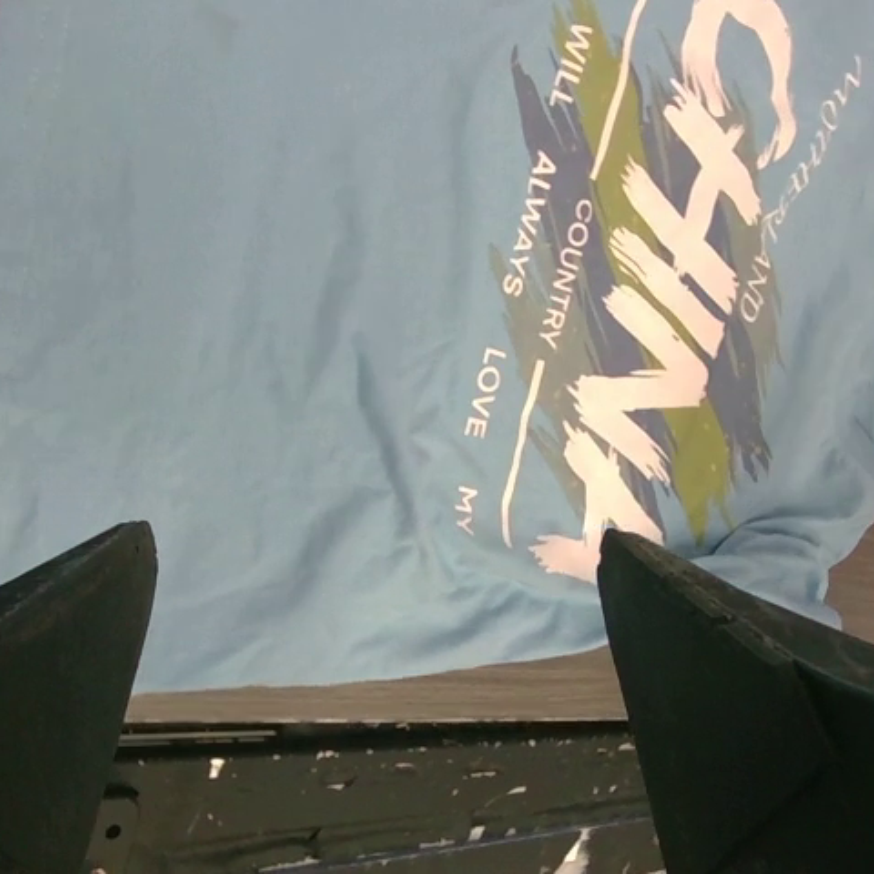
What's the horizontal offset of the T-shirt at (448, 277) from the tool tip in this view? (in centimetres) Format: JSON Use signs: + is right.

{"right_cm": 3.1}

How far in front of the end effector tip, along its axis, is the T-shirt at (448, 277)? (in centimetres) Format: JSON

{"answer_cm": 19.8}

